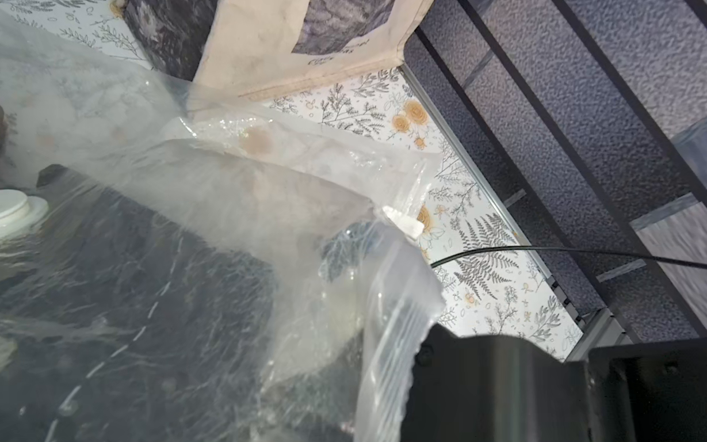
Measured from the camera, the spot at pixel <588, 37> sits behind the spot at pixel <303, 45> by 8.0 cm.
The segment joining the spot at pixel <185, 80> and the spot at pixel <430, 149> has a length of 33.1 cm.
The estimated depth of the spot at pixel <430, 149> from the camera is 58.2 cm.
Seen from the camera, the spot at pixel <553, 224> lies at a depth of 61.4 cm.
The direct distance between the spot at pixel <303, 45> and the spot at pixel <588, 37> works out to 35.3 cm.
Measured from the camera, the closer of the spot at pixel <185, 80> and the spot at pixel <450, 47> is the spot at pixel <185, 80>.
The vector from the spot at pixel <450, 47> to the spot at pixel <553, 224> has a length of 31.0 cm.
